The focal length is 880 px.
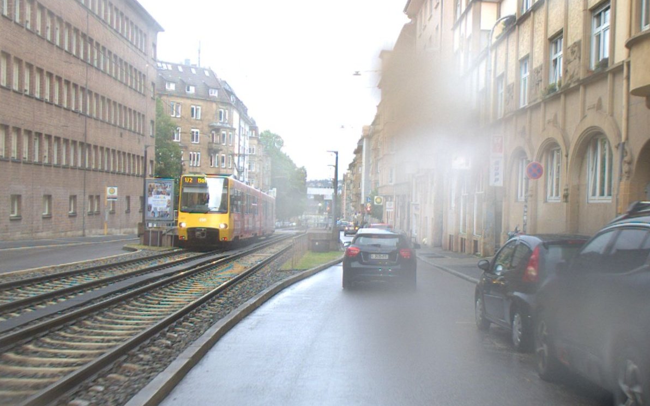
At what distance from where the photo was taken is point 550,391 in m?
8.38

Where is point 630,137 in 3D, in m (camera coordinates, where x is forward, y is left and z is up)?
(20.22, -7.07, 1.45)

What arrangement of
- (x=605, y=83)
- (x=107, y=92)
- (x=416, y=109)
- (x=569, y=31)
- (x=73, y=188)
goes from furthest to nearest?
(x=416, y=109)
(x=107, y=92)
(x=73, y=188)
(x=569, y=31)
(x=605, y=83)

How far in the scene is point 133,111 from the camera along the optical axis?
72.0 m

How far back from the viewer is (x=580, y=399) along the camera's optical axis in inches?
317

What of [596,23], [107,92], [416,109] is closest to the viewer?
[596,23]

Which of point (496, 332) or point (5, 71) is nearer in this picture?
point (496, 332)

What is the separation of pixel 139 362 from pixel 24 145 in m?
39.6

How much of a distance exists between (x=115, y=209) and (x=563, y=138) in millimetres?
47262

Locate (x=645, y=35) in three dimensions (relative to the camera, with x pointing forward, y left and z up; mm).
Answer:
(16838, -6179, 3074)

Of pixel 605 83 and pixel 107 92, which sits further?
pixel 107 92

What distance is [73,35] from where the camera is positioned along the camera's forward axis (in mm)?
55215

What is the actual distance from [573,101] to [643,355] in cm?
1989

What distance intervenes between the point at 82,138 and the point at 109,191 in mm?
6552

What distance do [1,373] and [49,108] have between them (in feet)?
144

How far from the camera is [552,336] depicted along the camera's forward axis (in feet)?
29.2

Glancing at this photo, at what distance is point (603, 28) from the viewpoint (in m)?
23.0

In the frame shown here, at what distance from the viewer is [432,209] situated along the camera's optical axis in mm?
59386

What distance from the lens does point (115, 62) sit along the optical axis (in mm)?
66796

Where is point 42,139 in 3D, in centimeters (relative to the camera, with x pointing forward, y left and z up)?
(4989, 1579, 340)

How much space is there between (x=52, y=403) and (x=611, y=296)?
4670 mm

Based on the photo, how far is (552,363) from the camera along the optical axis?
8.89m

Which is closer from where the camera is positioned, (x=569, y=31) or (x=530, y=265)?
(x=530, y=265)
